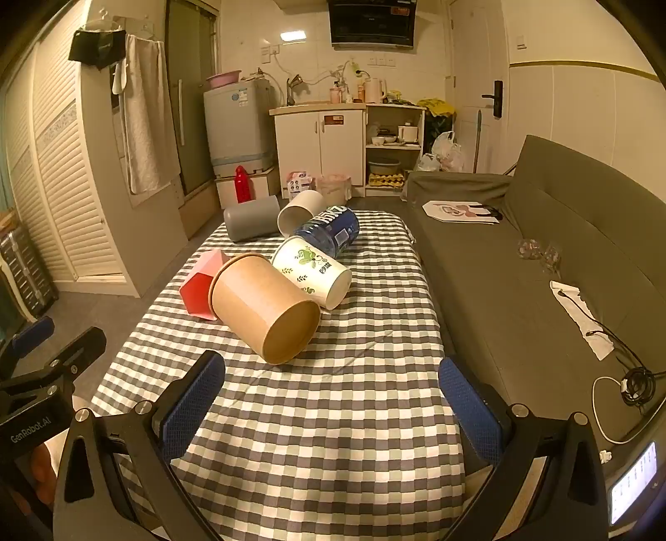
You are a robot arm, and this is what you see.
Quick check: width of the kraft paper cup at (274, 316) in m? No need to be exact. 0.07 m
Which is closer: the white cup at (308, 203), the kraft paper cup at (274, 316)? the kraft paper cup
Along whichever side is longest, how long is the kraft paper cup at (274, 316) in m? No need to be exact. 0.11 m
